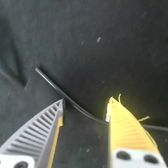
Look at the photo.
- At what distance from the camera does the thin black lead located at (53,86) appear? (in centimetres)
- ~11.0 centimetres
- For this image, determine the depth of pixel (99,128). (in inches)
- ~5.0 inches
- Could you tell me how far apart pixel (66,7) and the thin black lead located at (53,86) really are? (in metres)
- ~0.050 metres
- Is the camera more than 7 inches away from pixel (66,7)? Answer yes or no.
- No
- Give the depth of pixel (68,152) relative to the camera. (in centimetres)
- ~13.3 centimetres
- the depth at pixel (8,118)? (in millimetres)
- ~119 millimetres
